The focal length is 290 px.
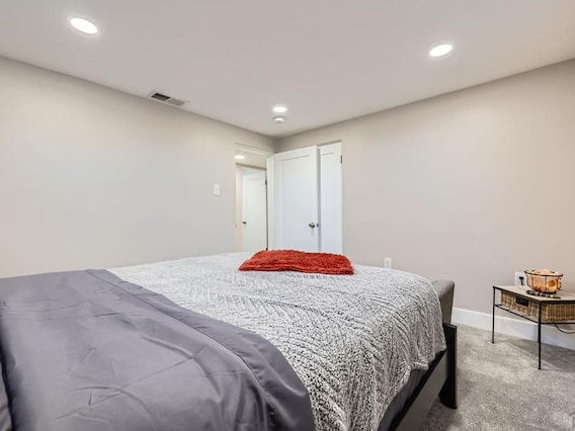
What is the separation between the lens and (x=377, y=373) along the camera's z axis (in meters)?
0.86

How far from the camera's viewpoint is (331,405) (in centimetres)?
67

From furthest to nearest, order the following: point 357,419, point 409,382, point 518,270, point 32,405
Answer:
point 518,270 > point 409,382 > point 357,419 > point 32,405

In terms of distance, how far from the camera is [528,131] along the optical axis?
241 centimetres

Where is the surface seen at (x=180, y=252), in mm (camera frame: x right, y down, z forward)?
(-1144, 395, 3065)

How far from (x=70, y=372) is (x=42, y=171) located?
236 centimetres

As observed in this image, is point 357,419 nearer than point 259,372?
No

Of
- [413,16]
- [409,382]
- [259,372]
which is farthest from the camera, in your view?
[413,16]

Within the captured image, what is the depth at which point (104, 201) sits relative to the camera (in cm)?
254

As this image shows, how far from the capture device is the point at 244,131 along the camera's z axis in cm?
383

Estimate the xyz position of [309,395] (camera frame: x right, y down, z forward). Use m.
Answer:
(0.05, 0.40, 0.63)

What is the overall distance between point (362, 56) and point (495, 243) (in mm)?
1961

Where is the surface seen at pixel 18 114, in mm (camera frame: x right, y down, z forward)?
(-2014, -754, 2133)

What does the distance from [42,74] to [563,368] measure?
14.2ft

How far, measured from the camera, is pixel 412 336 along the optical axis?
111 centimetres

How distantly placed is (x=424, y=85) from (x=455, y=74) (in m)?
0.25

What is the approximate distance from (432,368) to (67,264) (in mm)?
2670

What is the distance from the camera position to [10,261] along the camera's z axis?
2.08 m

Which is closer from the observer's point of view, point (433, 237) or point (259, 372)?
point (259, 372)

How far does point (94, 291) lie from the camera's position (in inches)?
45.5

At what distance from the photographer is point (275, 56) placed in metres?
2.12

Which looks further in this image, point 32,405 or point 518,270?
point 518,270

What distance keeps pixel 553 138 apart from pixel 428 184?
3.19ft
